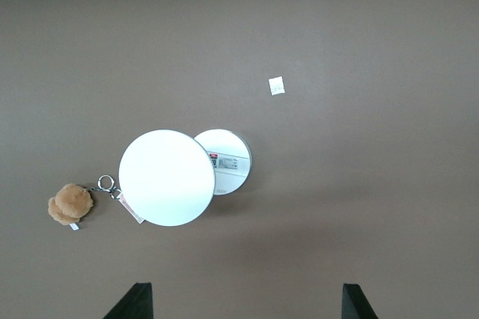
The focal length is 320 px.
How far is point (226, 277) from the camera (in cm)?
62.8
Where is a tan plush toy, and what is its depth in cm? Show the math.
Position in the image: (71, 203)
Opposite edges: (55, 219), (85, 189)
Size in the image = √((85 − 55)² + (219 − 189)²) = 42 px
Actual size ≈ 7.6 cm
Depth = focal length × actual size ÷ size in the image = 320 × 7.6 ÷ 42 = 57.9 cm
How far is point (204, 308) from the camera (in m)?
0.64
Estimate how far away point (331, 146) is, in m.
0.59
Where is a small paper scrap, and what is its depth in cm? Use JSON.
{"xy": [276, 83], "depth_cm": 58.0}
